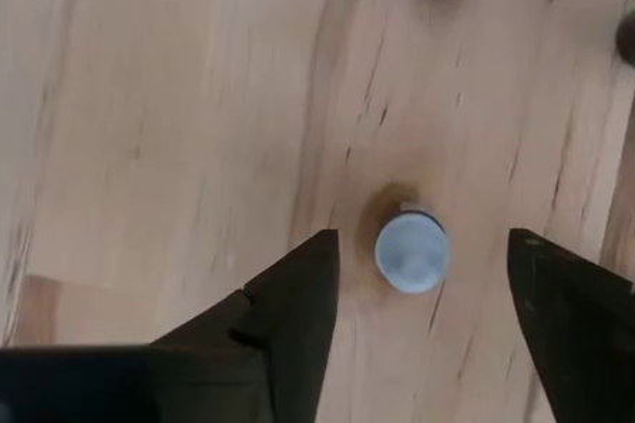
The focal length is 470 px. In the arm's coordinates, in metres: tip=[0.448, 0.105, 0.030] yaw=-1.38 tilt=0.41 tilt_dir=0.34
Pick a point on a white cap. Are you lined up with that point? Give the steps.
White cap: pixel (412, 252)
Spot straight below the gripper: (431, 247)
Offset right in the picture ≈ -0.004 m
Offset up in the picture ≈ -0.001 m
Picture right, in the arm's axes = (cos(yaw), sin(yaw)) = (cos(-1.38), sin(-1.38)) = (0.190, -0.982)
Picture up, in the arm's axes = (-sin(yaw), cos(yaw)) = (0.982, 0.190)
Move = offset right × picture right + offset up × picture up = -0.004 × (0.190, -0.982) + (-0.001) × (0.982, 0.190) = (-0.002, 0.004) m
Target = tip + move = (0.448, 0.105) + (-0.002, 0.004) = (0.446, 0.109) m
Length of the move = √((-0.002)² + 0.004²) = 0.004 m
Lined up (within 0.02 m)? 0.004 < 0.02, so yes
